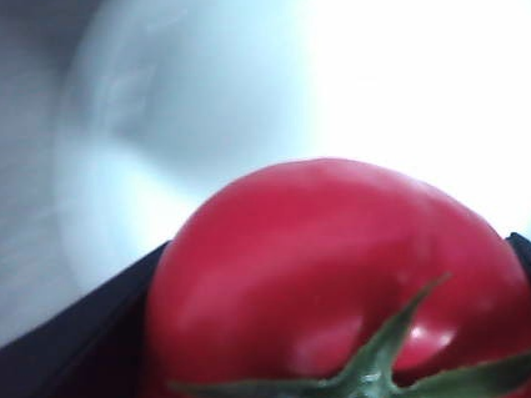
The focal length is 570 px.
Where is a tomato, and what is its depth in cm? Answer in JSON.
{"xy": [291, 266], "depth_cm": 8.1}
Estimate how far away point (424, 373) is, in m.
0.078
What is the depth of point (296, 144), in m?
0.202
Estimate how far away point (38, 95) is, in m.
0.186
